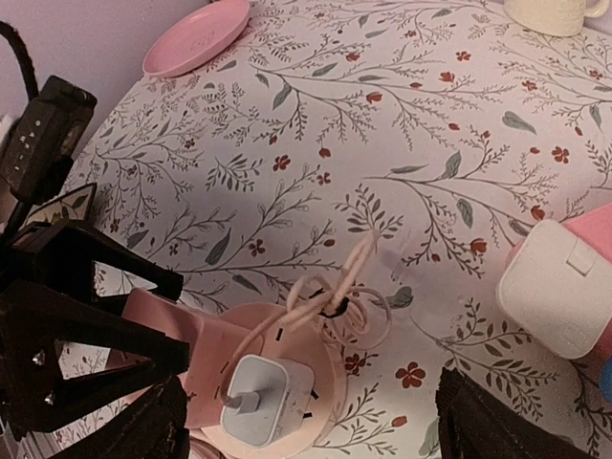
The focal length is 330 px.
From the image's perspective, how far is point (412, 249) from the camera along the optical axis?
0.689 ft

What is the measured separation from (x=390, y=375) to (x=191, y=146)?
29.4 centimetres

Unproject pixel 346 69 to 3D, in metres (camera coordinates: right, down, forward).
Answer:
(0.041, -0.164, 0.309)

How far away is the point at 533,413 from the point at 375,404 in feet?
0.326

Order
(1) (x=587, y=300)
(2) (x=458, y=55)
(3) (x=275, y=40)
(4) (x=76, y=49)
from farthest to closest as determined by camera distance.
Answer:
(4) (x=76, y=49), (3) (x=275, y=40), (2) (x=458, y=55), (1) (x=587, y=300)

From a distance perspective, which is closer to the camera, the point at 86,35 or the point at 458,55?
the point at 458,55

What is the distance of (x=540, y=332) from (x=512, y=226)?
8.8cm

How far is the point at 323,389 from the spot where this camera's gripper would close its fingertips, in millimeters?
96

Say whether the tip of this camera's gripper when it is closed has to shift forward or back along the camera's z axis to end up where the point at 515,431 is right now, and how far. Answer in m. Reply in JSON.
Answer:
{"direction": "back", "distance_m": 0.040}

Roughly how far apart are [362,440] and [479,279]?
12.3 centimetres

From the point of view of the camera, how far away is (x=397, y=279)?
205mm

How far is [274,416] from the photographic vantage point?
0.463ft

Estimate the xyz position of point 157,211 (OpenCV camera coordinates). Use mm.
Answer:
(-153, -16, 309)

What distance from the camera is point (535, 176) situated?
0.199 meters

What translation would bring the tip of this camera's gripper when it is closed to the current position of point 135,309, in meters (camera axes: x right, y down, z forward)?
(-0.090, -0.010, 0.055)

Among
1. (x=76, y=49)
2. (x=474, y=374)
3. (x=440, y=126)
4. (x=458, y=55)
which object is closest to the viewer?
(x=474, y=374)

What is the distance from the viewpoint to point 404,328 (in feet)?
0.623

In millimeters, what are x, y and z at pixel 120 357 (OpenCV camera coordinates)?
(-92, 64, 134)

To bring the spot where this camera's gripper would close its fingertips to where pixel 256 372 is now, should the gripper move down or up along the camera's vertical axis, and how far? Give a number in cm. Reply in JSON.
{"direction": "down", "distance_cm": 2.0}

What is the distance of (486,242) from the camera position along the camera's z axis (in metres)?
0.194

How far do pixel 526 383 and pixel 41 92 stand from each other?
284 mm

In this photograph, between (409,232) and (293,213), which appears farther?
(293,213)

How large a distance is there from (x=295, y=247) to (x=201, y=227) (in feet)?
0.312

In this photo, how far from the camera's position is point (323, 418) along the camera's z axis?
0.172 metres

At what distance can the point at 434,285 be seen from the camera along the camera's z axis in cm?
19.5

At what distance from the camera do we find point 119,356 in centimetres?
13.4

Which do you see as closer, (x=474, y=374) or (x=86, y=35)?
(x=474, y=374)
